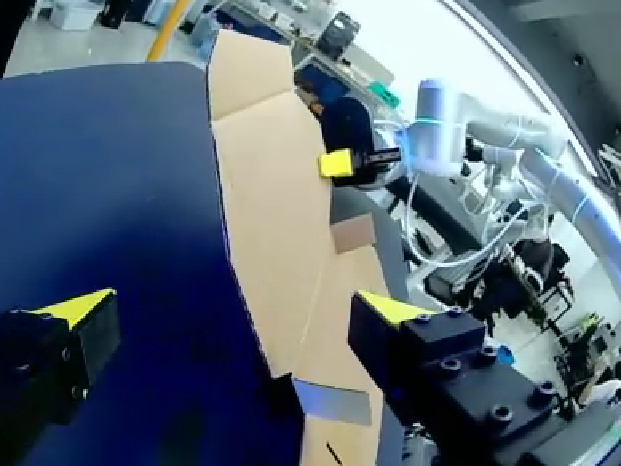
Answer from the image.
Prompt: Can you tell how far the surface at x=312, y=11 is from the camera? (in m)
Response: Approx. 4.01 m.

Prompt: Now find how far the surface at x=478, y=288 is from the surface at x=82, y=86. (in m)
Response: Approx. 2.62 m.

Prompt: Tell me the distance between the camera and the surface at x=508, y=42. (in m)
Response: Approx. 3.53 m.

Prompt: Of the surface at x=289, y=16 and the surface at x=82, y=86, which is a longer way from the camera?
Response: The surface at x=289, y=16.

Prompt: how far away is the surface at x=452, y=229 from the camera in this shot
(in m)
Response: Approx. 1.47 m.

Prompt: The surface at x=227, y=372 — depth? (in m)
Response: Approx. 0.27 m.

